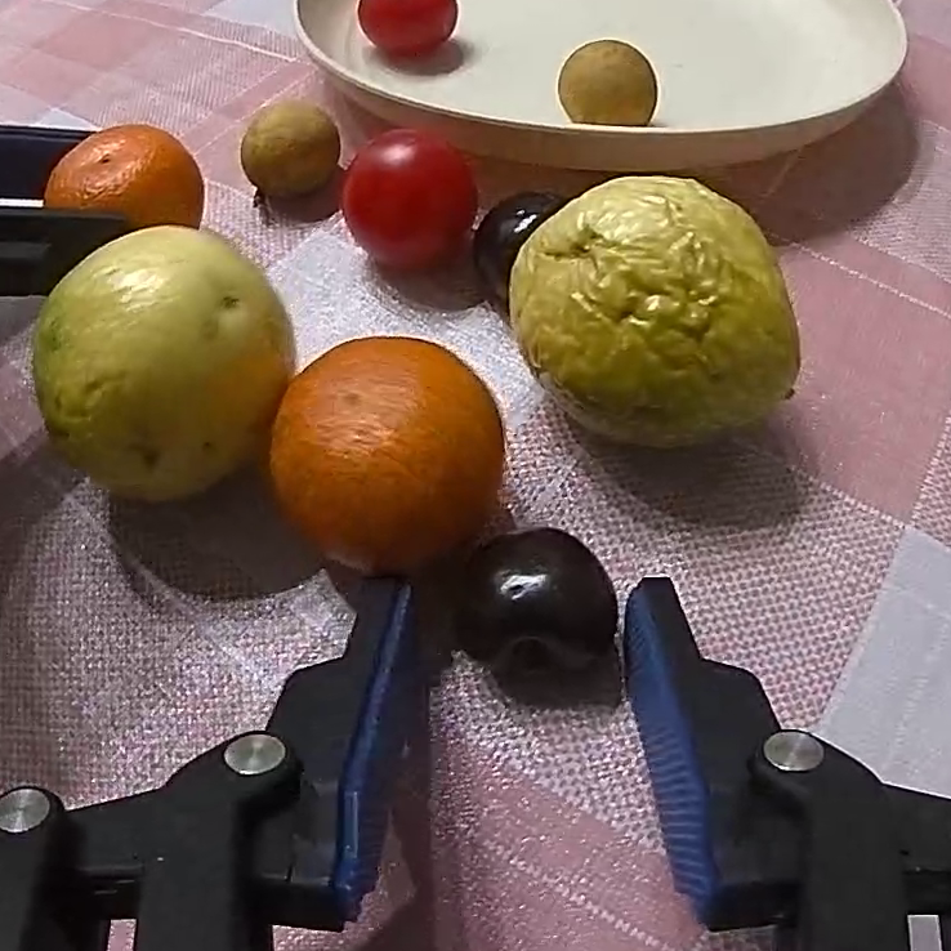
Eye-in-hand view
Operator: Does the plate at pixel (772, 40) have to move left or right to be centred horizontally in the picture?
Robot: left
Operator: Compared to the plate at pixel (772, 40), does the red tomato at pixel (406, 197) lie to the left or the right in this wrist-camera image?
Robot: left
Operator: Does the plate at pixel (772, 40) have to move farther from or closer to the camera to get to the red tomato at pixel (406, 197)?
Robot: closer
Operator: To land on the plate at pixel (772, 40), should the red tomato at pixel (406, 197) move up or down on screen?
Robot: up
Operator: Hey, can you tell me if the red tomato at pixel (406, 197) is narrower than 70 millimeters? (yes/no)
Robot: yes
